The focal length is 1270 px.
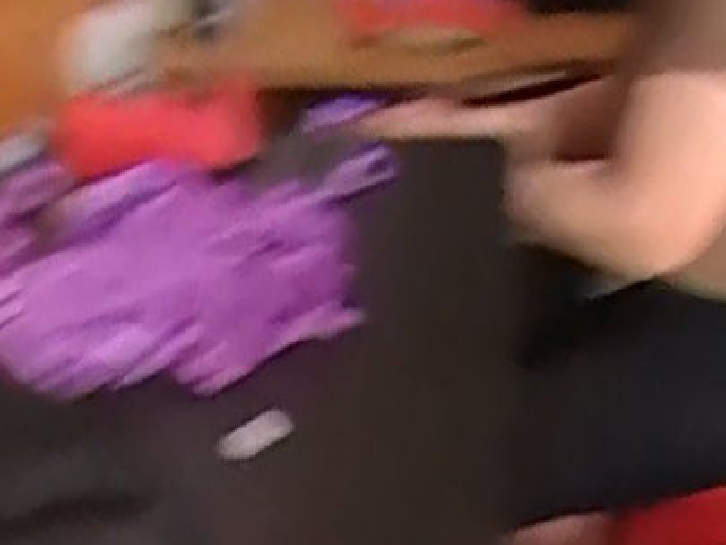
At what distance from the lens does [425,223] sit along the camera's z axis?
4.015 ft

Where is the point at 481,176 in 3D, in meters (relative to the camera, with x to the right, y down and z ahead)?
(0.107, -0.086, 1.143)

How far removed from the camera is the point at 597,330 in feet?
3.911

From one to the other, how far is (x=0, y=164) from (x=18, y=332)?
0.410 meters

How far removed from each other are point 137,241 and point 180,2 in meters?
0.854

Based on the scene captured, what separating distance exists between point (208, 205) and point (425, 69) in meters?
0.713

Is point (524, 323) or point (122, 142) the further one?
point (524, 323)

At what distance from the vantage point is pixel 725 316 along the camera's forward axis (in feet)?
3.730

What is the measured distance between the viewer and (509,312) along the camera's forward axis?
1235 millimetres

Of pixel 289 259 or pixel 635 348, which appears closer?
pixel 289 259

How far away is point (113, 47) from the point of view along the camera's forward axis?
1.642 m

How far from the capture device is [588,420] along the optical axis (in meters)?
1.280

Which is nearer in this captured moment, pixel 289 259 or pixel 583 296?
pixel 289 259

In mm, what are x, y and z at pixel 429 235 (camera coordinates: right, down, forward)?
(64, -36, 1230)

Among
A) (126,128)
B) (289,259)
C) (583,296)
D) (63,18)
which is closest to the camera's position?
(289,259)

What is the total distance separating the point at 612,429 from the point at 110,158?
56.9 centimetres

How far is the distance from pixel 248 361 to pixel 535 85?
74.5 cm

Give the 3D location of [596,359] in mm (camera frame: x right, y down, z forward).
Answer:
(225, 84, 1218)

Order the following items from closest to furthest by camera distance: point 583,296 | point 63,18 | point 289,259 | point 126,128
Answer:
point 289,259 < point 126,128 < point 583,296 < point 63,18

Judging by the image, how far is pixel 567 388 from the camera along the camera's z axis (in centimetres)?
126.3

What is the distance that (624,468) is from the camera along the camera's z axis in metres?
1.305

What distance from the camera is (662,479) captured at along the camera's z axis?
1.297m

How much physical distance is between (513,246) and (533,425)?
0.227 m
